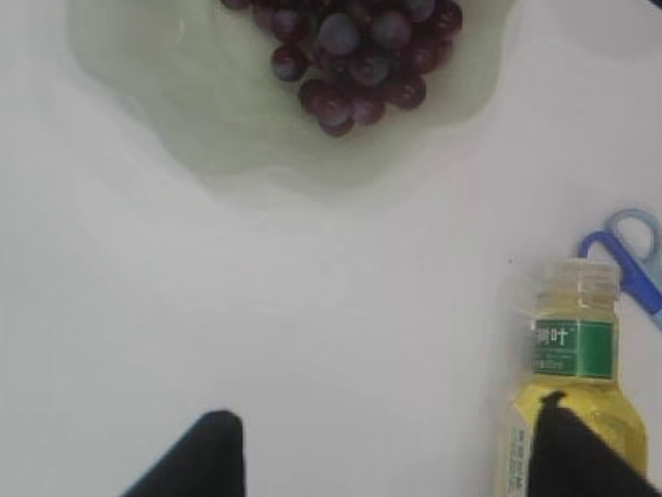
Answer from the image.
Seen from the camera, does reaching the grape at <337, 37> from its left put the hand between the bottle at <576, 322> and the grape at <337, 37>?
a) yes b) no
b) no
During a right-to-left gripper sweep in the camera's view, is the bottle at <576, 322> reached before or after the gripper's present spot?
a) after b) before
b) before
